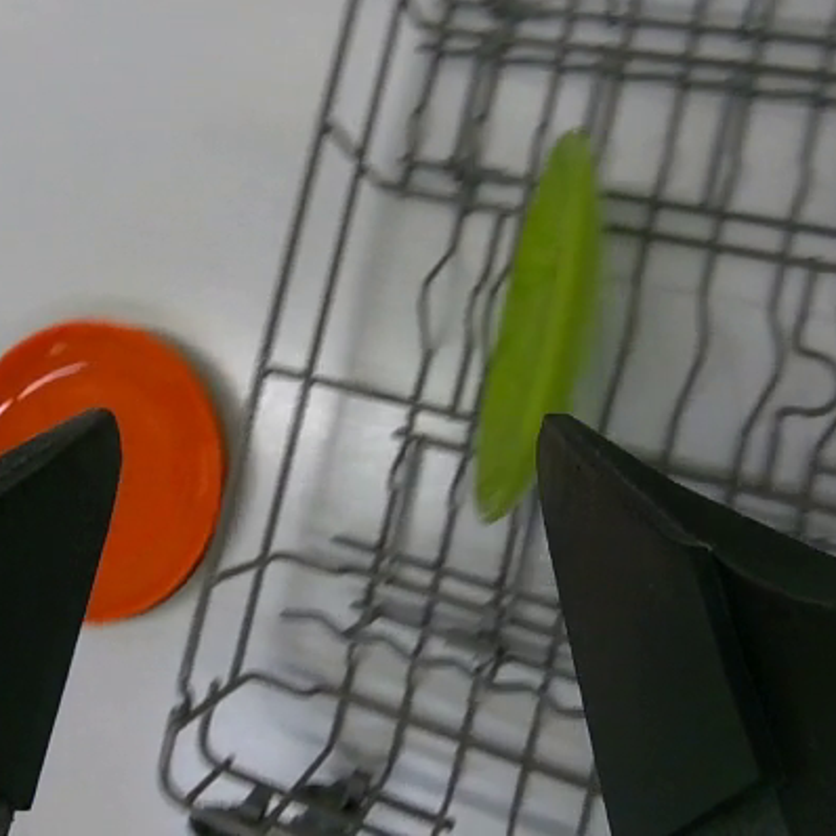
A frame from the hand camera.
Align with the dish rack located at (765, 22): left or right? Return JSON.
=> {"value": "right"}
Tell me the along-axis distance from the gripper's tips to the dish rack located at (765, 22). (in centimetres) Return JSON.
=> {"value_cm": 26.7}
